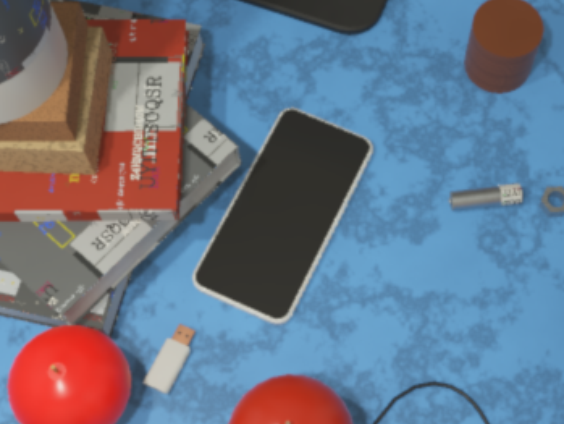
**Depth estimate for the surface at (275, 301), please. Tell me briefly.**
Around 28.1 inches.

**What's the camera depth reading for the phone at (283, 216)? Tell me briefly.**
Estimated at 29.1 inches.

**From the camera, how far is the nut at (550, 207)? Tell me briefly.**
Close to 28.7 inches.

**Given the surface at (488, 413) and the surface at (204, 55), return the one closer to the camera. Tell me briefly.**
The surface at (488, 413) is nearer the lens.

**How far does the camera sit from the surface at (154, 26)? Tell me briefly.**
Roughly 28.7 inches from the viewpoint.

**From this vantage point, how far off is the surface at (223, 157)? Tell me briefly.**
27.8 inches, roughly.

